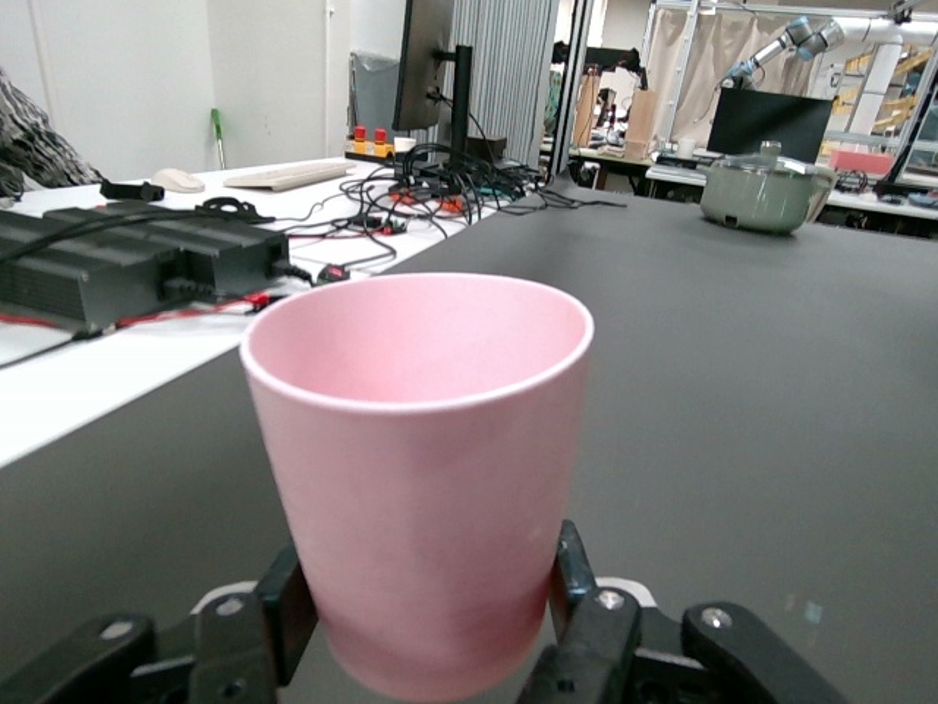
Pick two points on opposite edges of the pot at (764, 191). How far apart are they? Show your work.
Actual size ~ 17.6 cm
Opposite edges: (746, 227), (782, 156)
Size in pixels = sqrt((782 - 746)**2 + (227 - 156)**2) = 80 px
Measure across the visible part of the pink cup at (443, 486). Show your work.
Actual size ~ 5.7 cm
Opposite edges: (271, 463), (564, 503)
Size in pixels = sqrt((564 - 271)**2 + (503 - 463)**2) = 296 px
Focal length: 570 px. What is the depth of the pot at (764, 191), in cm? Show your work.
Distance from the camera = focal length * actual size / size in pixels = 570 * 17.6 / 80 = 125.4 cm
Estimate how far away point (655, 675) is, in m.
0.102
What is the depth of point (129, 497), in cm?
30.8
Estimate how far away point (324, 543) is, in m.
0.105
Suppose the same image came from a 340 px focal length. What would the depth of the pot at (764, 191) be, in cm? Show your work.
Distance from the camera = focal length * actual size / size in pixels = 340 * 17.6 / 80 = 74.8 cm
